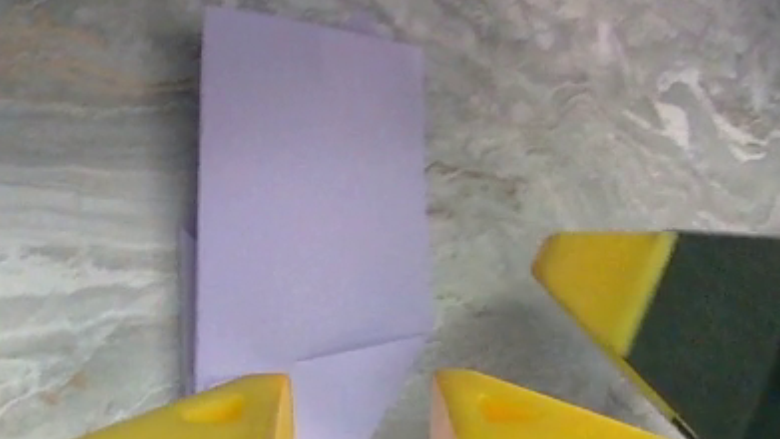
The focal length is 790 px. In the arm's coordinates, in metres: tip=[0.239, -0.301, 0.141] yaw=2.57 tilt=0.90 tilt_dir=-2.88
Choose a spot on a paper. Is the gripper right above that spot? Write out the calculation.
Paper: at (308, 290)
Spot straight below the gripper: (18, 334)
Error right in the image: about 0.086 m
Error up in the image: about 0.008 m
Image right, in the arm's axes = (cos(yaw), sin(yaw)) = (cos(2.57), sin(2.57)) = (-0.841, 0.541)
Image up, in the arm's axes = (-sin(yaw), cos(yaw)) = (-0.541, -0.841)
Move = error right * image right + error up * image up = 0.086 * (-0.841, 0.541) + 0.008 * (-0.541, -0.841) = (-0.077, 0.040) m
Target = tip + move = (0.239, -0.301) + (-0.077, 0.040) = (0.162, -0.261) m
Distance to move = sqrt((-0.077)^2 + 0.040^2) = 0.087 m
Lined up (within 0.02 m)? 0.087 >= 0.02, so no
